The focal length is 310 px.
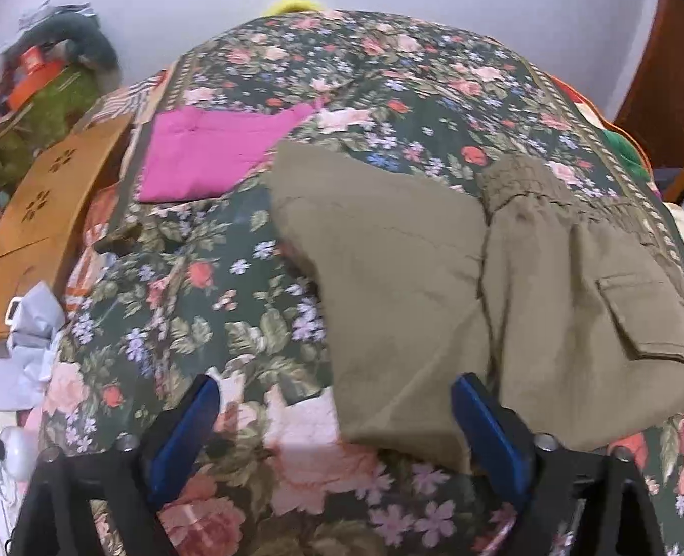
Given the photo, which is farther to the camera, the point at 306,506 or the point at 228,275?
the point at 228,275

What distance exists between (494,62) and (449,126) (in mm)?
360

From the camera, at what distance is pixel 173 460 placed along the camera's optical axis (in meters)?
0.063

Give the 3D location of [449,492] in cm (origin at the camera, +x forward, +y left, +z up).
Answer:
(8.2, -3.7, -7.1)

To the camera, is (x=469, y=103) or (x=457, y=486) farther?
(x=469, y=103)

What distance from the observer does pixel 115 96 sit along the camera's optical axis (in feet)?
2.050

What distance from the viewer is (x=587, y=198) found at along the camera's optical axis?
10.39 inches

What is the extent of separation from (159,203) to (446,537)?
384mm

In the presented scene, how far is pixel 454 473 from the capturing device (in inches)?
3.43

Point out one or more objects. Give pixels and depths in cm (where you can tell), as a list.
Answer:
- folded pink garment (213, 155): 34.0 cm
- floral bedspread (213, 322): 16.5 cm
- wooden board (46, 221)

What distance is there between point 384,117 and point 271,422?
268 millimetres

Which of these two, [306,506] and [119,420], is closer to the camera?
[306,506]

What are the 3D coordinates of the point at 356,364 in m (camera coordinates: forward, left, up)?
(0.123, -0.006, -0.035)

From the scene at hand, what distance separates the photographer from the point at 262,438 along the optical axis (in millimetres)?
119

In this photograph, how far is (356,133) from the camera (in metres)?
0.254

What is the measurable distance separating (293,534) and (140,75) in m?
1.737

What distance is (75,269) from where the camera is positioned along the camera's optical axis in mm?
333

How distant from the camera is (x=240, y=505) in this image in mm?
95
